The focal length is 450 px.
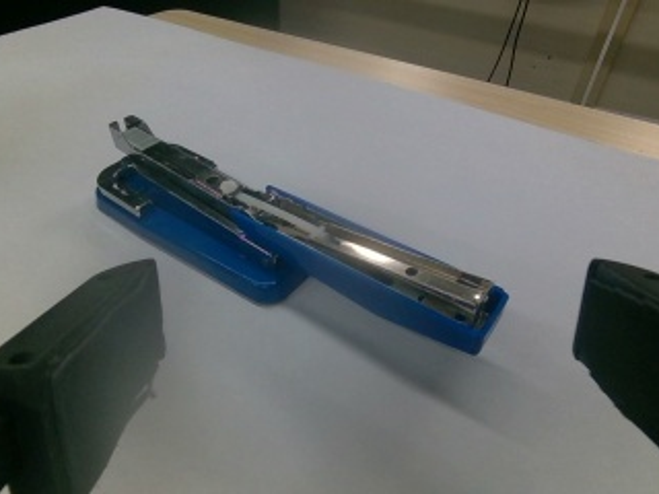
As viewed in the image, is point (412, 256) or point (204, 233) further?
point (204, 233)

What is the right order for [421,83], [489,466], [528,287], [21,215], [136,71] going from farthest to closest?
[421,83] → [136,71] → [21,215] → [528,287] → [489,466]

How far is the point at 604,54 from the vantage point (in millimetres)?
1181

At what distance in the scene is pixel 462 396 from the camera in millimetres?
162

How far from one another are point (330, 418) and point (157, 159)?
15.6 centimetres

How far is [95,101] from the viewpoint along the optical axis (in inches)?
13.52

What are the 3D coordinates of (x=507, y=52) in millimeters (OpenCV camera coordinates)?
(509, -557, 1275)

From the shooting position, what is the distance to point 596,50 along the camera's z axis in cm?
119.0

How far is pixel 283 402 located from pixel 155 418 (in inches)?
1.77

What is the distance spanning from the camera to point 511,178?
0.867 feet

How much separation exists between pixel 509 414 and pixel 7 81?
1.473 feet

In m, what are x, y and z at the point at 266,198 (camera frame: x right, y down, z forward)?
(-0.028, -0.022, 0.200)

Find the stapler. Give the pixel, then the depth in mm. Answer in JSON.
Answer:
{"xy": [303, 241], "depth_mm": 177}

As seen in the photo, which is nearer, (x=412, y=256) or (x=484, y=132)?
(x=412, y=256)

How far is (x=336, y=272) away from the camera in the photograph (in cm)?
17.0

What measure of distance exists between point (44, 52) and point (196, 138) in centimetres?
24.8

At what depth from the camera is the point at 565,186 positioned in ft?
0.847

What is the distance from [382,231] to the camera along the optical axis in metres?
0.230
